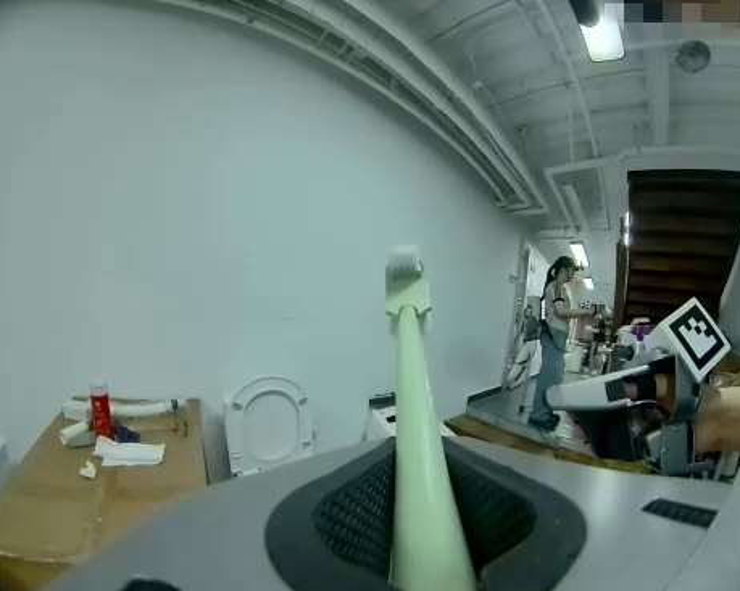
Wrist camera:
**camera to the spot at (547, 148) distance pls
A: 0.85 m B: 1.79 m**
B

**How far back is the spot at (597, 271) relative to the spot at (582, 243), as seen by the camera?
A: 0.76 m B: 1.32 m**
A

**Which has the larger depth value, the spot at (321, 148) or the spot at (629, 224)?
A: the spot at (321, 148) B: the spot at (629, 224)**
B

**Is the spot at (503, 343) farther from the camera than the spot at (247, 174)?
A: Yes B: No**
A

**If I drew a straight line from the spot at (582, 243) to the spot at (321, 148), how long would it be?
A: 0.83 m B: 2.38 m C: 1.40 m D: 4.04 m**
D

